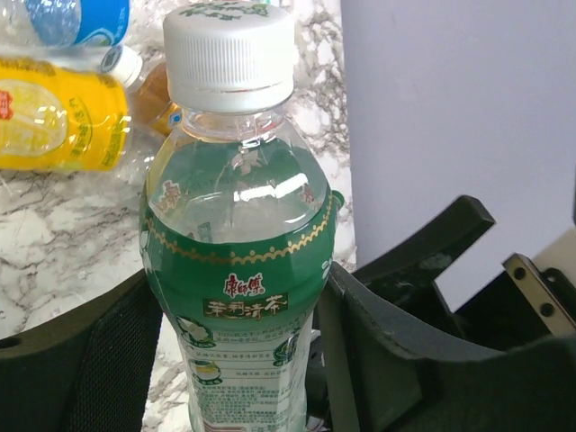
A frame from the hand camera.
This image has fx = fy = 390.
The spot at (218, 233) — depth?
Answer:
Around 9.8cm.
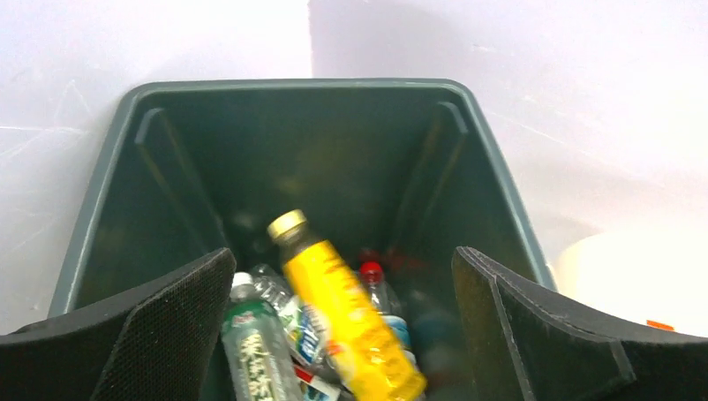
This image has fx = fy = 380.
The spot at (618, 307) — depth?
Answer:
Around 34.8cm.
